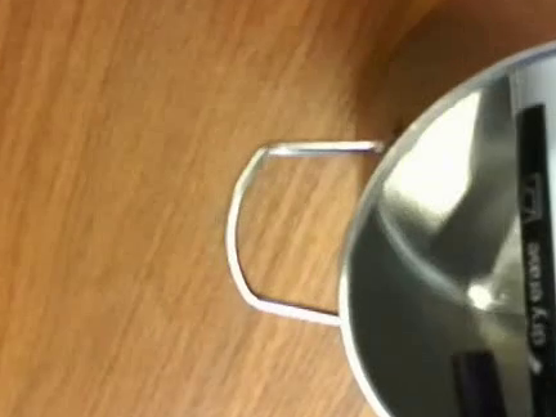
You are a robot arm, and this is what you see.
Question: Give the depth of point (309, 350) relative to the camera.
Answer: About 25.7 cm

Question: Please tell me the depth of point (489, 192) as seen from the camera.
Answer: About 22.1 cm

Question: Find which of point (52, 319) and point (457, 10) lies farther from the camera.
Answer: Point (52, 319)

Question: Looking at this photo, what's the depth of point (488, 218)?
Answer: About 22.4 cm

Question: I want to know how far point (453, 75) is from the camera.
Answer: About 16.7 cm

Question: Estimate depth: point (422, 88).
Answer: About 17.7 cm

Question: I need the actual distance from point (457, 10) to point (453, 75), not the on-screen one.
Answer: About 3.8 cm

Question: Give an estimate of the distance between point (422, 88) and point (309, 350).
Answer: About 10.2 cm

